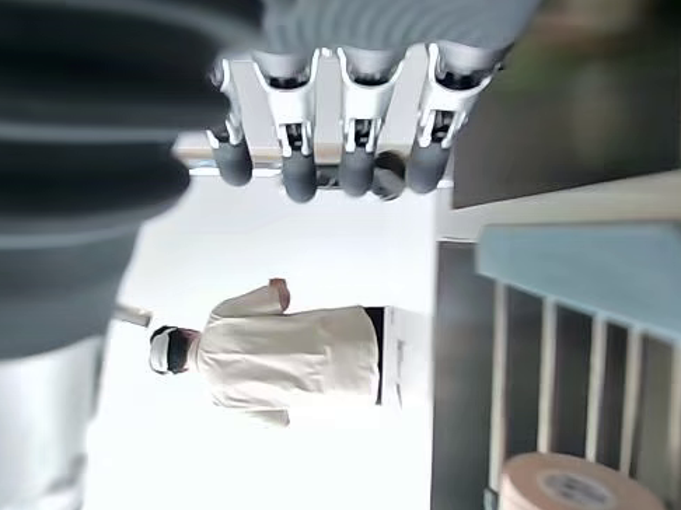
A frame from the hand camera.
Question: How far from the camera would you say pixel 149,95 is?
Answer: It's roughly 63 mm from the lens.

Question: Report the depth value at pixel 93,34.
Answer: Estimated at 55 mm.

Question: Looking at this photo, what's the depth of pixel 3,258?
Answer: 64 mm.

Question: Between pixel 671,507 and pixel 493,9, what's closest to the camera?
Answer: The closer one is pixel 493,9.

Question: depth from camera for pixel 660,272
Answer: The camera is 115 mm from pixel 660,272.

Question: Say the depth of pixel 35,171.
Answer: It's roughly 59 mm from the lens.

